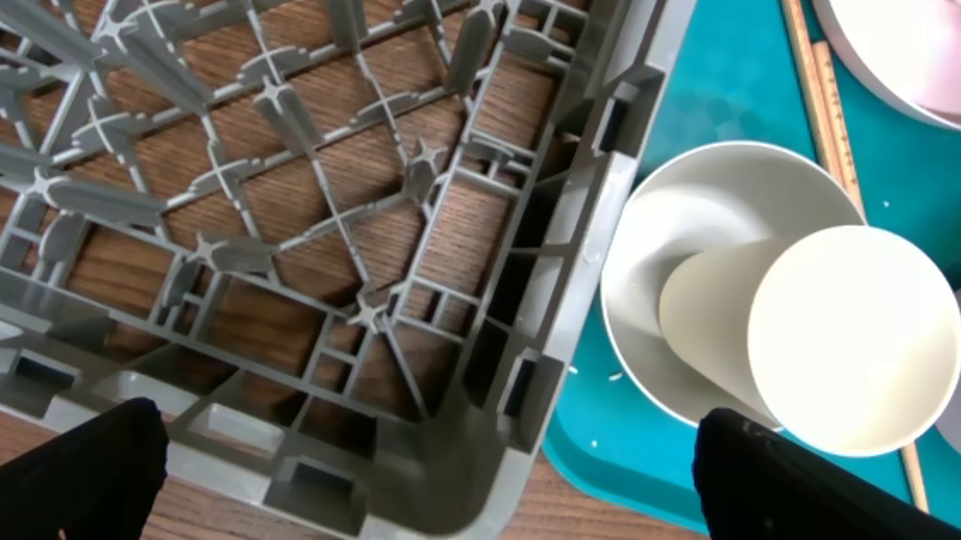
If you covered the half of the photo that does show the chopstick at (813,55), which half would stay visible, left or right?
=> left
If you rotated this photo by 180 degrees, would the white cup at (813,320) be the lower of the two, compared with the chopstick at (813,55)?
=> no
A graduated filter darkens the photo progressively toward its top edge. Which of the chopstick at (813,55) or the white cup at (813,320) gets darkened more?
=> the chopstick
